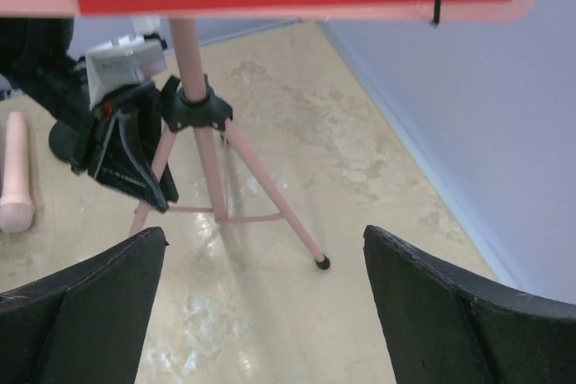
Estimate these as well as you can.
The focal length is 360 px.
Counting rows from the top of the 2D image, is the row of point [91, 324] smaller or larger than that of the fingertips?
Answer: larger
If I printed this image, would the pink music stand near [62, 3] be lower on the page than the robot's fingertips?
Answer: no
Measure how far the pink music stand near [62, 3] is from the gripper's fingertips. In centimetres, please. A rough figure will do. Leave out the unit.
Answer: 16
